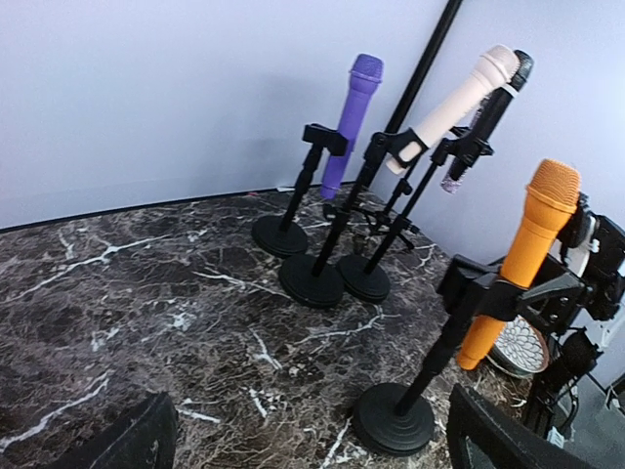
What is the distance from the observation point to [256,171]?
0.723 metres

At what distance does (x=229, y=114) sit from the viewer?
580mm

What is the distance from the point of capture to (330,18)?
56.7 centimetres

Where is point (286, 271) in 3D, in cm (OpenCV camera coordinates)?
(-2.9, 5.7, 54.0)

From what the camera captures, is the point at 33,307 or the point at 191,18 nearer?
the point at 33,307

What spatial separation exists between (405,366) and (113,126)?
0.589 m

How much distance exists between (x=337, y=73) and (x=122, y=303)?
62.1cm

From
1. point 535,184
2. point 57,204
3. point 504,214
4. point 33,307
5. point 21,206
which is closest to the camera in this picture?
point 535,184

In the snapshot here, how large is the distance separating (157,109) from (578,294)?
0.609 metres

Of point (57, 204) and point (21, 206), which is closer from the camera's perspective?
point (21, 206)

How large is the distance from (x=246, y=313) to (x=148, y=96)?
1.188 feet

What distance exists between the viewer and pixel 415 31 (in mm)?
751

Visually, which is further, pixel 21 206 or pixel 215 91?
pixel 215 91

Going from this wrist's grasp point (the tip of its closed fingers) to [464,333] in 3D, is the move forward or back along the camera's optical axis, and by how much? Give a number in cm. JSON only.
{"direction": "forward", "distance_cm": 19.0}

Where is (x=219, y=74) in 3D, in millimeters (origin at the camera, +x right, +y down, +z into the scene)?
(-144, -271, 509)

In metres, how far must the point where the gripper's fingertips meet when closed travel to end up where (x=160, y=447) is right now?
0.048

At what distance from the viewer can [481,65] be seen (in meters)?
0.340

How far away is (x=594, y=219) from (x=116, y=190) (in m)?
0.672

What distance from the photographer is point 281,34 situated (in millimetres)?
530

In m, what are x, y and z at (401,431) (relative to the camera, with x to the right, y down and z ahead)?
(0.121, 0.242, 0.355)

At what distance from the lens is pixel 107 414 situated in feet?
0.892

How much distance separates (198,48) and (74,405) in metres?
0.513

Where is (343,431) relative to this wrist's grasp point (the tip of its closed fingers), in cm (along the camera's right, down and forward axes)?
(4.5, 18.4, 26.8)

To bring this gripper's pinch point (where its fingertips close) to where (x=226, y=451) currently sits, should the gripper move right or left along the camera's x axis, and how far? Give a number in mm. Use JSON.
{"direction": "left", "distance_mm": 84}

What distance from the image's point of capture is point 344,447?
1.124ft

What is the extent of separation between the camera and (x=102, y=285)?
39.1 cm

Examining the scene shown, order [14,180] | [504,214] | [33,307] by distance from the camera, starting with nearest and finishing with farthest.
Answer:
[33,307] < [14,180] < [504,214]
